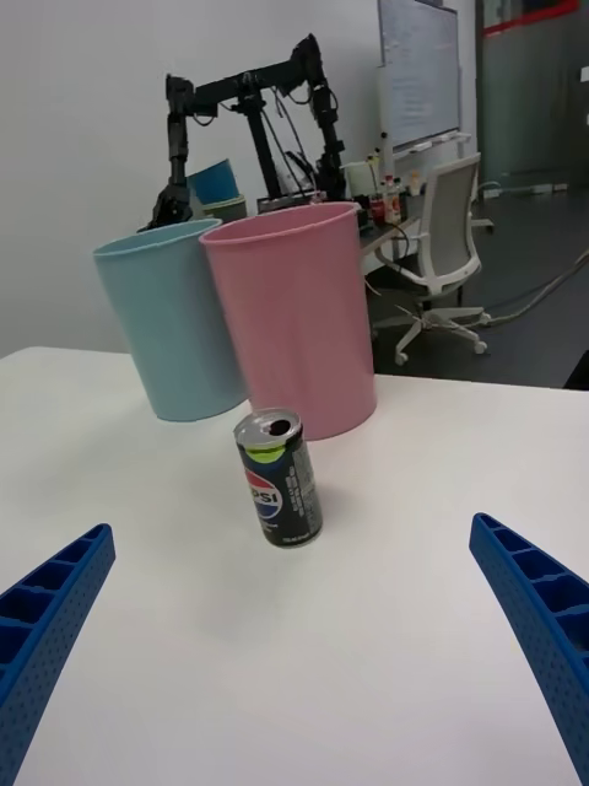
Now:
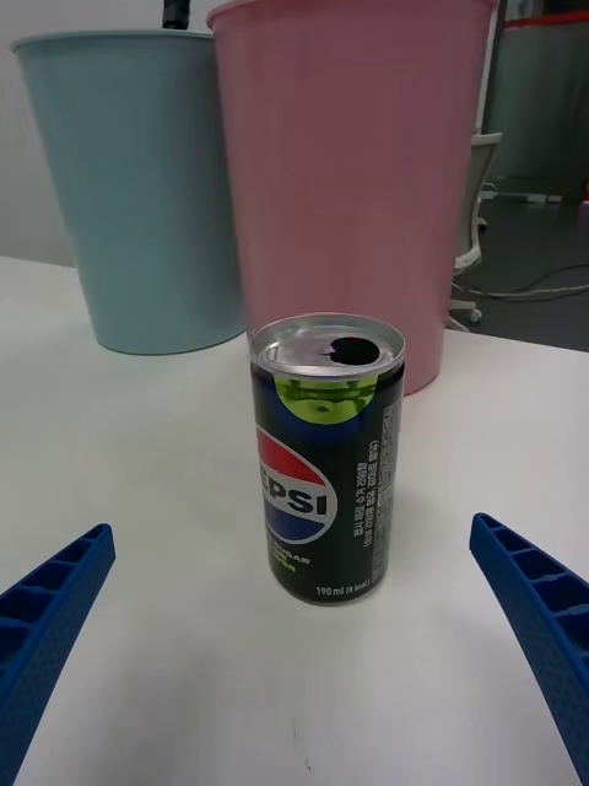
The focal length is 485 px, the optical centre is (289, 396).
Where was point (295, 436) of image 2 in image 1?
[256, 469]
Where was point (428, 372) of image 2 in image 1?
[363, 413]
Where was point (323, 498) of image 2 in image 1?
[274, 494]
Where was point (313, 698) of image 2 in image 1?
[281, 585]
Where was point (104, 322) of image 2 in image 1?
[159, 402]
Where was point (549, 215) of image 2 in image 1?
[556, 205]
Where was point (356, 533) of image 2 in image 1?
[294, 509]
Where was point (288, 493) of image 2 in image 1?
[260, 494]
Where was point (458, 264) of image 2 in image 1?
[457, 277]
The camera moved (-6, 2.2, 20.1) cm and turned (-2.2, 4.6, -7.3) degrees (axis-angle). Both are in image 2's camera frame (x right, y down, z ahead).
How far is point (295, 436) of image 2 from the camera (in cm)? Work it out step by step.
In image 1: (256, 469)
Lens distortion: small
With the camera's turn undone = (256, 469) rotated by (2.2, -4.6, 7.3) degrees = (209, 443)
Parallax in x = 209 - 295 = -86 px
Pixels from centre = 209 - 289 = -80 px
Depth = (focal length · move right - pixels from centre · move ahead) / parallax = (485 · (-6) - (-80) · 20.1) / (-86) = (-2910 - (-1608)) / (-86) = -1302 / (-86) = 15.1 cm
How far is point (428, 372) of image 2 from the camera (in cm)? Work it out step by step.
In image 1: (363, 413)
Lens distortion: small
With the camera's turn undone = (363, 413) rotated by (2.2, -4.6, 7.3) degrees = (322, 401)
Parallax in x = 322 - 428 = -106 px
Pixels from centre = 322 - 289 = 33 px
Depth = (focal length · move right - pixels from centre · move ahead) / parallax = (485 · (-6) - 33 · 20.1) / (-106) = (-2910 - 663.3) / (-106) = -3573.3 / (-106) = 33.7 cm
